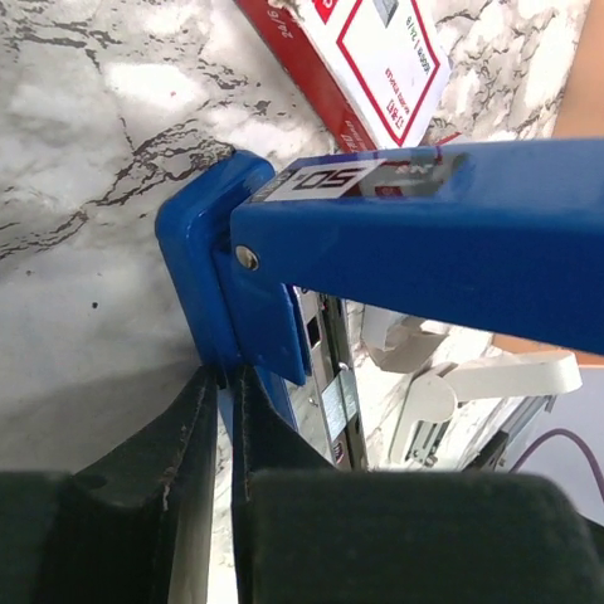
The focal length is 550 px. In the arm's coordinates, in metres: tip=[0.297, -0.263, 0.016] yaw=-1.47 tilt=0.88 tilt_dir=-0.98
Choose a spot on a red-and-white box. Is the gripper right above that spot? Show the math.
Red-and-white box: at (359, 53)
Going straight down, the gripper lands at: (211, 369)
Error right in the picture ≈ 0.032 m
Error up in the picture ≈ 0.079 m
Picture right, in the arm's axes = (cos(yaw), sin(yaw)) = (cos(-1.47), sin(-1.47)) = (0.101, -0.995)
Picture up, in the arm's axes = (-sin(yaw), cos(yaw)) = (0.995, 0.101)
Move = error right · picture right + error up · picture up = 0.032 · (0.101, -0.995) + 0.079 · (0.995, 0.101) = (0.082, -0.024) m
Target = tip + move = (0.297, -0.263) + (0.082, -0.024) = (0.379, -0.287) m
Distance to move = √(0.082² + (-0.024)²) = 0.085 m
Lined up (within 0.02 m)? 0.085 ≥ 0.02, so no
